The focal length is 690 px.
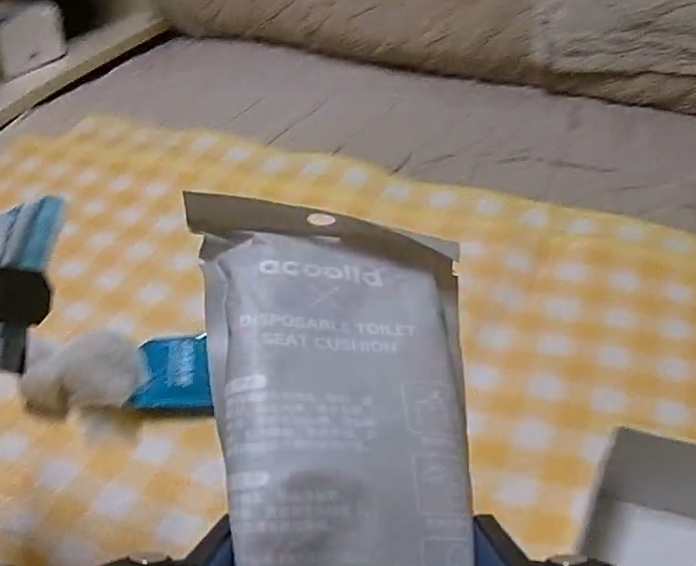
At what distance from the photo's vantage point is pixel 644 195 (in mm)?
565

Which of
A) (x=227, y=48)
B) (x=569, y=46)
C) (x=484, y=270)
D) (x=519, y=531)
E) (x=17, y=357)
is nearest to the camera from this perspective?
(x=17, y=357)

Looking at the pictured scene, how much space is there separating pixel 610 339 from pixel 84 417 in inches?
12.94

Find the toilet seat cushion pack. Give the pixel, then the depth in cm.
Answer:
(340, 439), 11.9 cm

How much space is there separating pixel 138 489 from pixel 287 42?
67.3 cm

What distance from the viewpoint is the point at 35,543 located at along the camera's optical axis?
31.0 centimetres

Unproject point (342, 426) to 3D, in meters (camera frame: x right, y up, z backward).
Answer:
(-0.001, -0.025, -0.120)

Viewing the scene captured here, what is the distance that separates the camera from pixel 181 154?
0.631m

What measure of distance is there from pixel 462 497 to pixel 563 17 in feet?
2.437

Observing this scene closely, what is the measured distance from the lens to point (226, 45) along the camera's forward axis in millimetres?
895

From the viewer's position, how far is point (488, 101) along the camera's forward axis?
73.8 cm

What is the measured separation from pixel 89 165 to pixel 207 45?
35.2 cm

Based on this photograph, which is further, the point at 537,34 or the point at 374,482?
the point at 537,34

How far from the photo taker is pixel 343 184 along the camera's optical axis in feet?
1.910

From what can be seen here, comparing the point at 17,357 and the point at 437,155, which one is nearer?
the point at 17,357

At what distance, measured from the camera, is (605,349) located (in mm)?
413

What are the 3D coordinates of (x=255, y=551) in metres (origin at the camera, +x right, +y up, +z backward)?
(-0.016, -0.045, -0.110)

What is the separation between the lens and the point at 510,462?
350 mm
